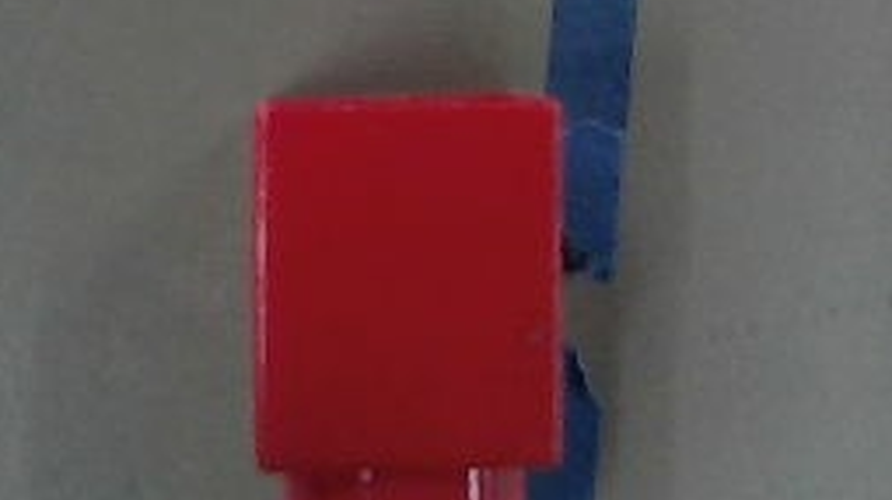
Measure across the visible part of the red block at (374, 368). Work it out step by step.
Real span ~ 3.0 cm
Edge pixels: (257, 368), (557, 368)
Apparent span = 557 - 257 = 300 px
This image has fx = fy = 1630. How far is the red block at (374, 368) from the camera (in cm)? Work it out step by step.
Distance from the camera = focal length * real span / apparent span = 1630 * 3.0 / 300 = 16.3 cm
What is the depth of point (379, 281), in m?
0.163
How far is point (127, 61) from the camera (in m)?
0.195
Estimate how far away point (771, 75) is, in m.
0.196
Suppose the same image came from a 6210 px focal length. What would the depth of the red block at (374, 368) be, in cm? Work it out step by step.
Distance from the camera = focal length * real span / apparent span = 6210 * 3.0 / 300 = 62.1 cm
